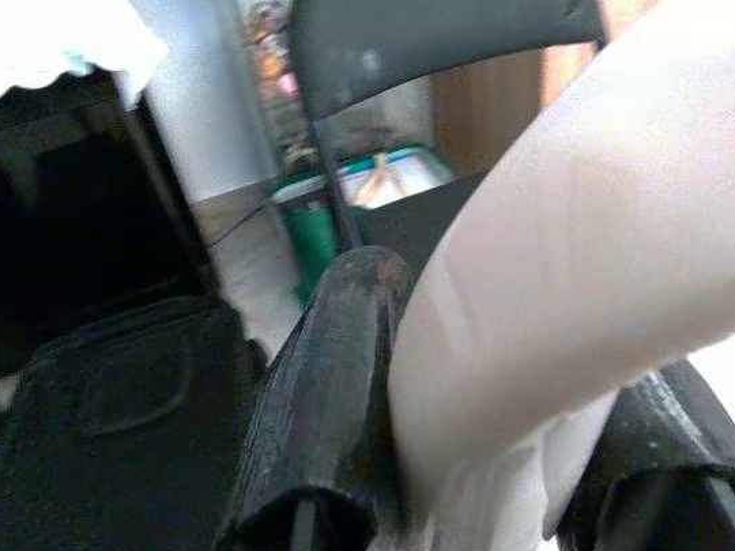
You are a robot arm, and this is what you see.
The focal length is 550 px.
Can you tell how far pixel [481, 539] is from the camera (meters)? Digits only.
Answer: 0.064
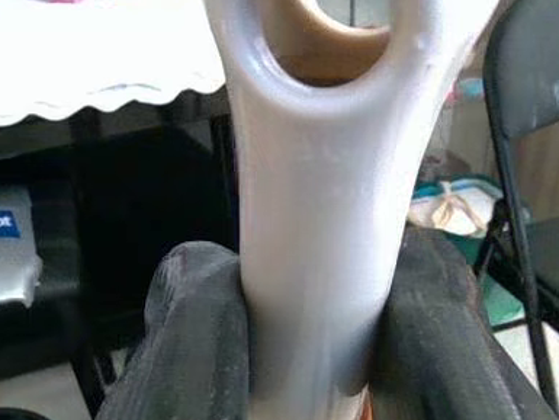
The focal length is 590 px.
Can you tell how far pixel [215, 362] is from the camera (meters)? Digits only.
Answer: 0.066
